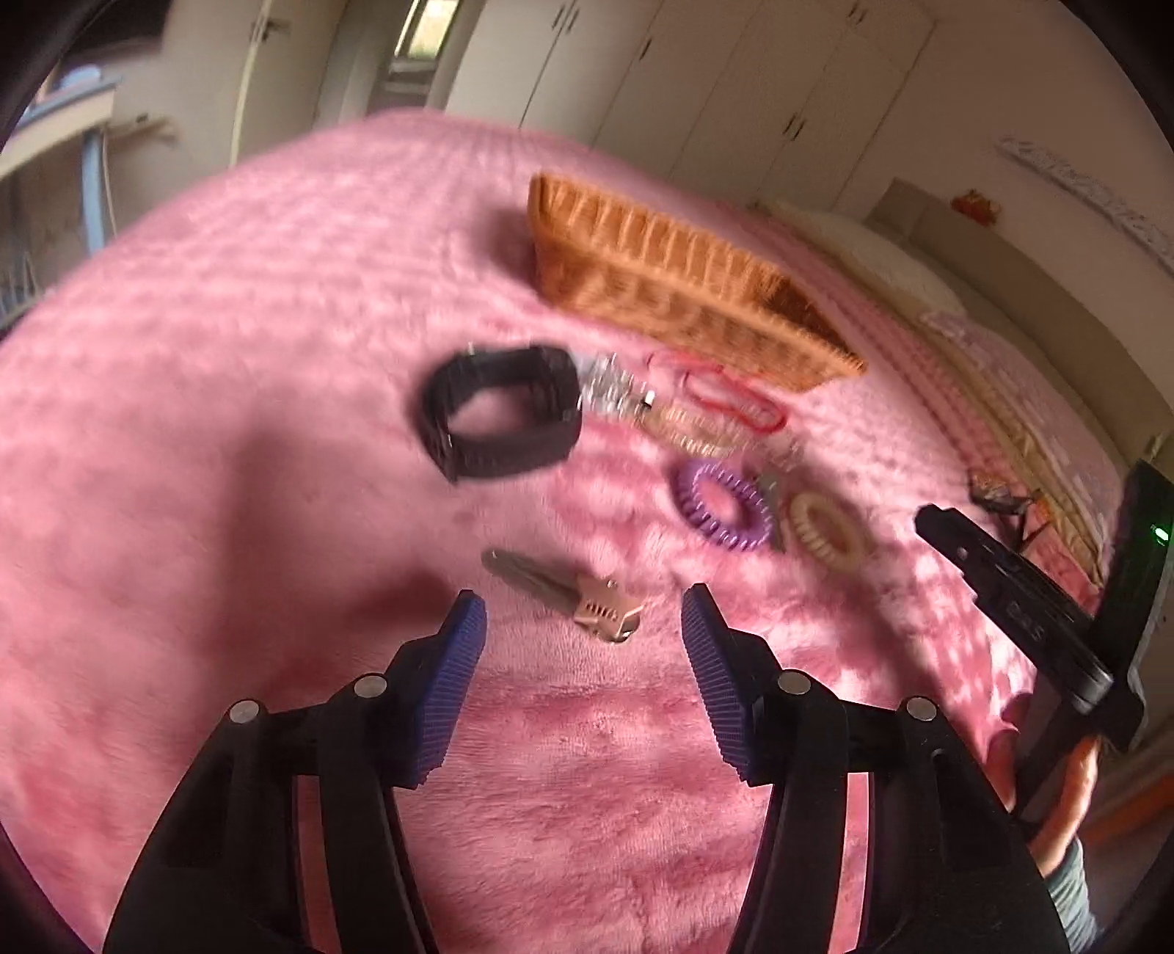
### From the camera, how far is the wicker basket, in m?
Maybe 0.232m.

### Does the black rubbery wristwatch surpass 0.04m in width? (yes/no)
Yes

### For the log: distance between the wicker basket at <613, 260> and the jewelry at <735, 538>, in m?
Just about 0.164m.

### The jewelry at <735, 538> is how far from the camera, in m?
Estimated at 0.194m.

